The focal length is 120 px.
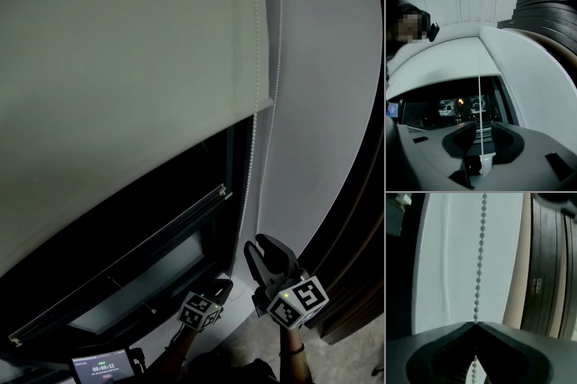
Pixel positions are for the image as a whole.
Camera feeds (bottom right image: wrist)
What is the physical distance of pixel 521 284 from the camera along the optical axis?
40.3 cm

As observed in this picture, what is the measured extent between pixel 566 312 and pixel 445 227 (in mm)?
800

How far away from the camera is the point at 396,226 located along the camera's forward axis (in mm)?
189

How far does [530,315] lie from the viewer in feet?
1.548

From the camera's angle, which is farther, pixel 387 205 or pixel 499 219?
pixel 499 219

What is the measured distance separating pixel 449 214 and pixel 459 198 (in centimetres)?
4.9

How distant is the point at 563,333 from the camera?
71.2 centimetres

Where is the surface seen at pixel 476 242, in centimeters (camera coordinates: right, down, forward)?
(-1.2, -11.1, 27.2)

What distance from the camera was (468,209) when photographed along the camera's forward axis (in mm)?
243

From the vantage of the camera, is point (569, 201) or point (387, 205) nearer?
point (569, 201)

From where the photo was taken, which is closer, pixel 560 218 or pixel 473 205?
pixel 473 205

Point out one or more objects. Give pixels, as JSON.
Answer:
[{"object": "chain", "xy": [483, 218]}]

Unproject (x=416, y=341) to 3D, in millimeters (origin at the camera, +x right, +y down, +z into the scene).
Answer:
(-39, 35, 68)

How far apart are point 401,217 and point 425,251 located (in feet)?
0.316

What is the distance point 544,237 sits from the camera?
41.0 cm

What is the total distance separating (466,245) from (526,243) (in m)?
0.220

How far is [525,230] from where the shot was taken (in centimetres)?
34.9

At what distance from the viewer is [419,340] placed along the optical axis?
6.9 cm
